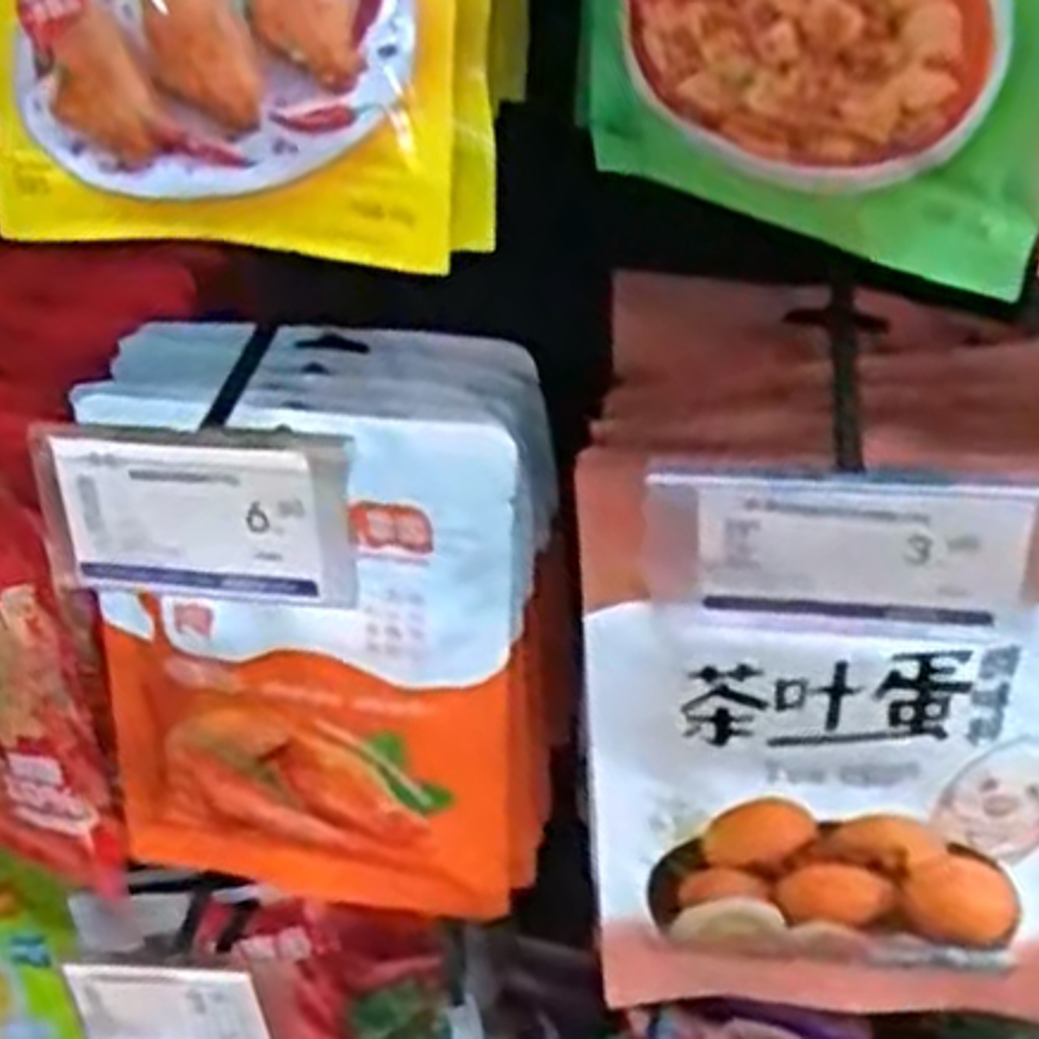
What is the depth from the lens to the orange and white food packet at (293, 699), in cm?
48.3
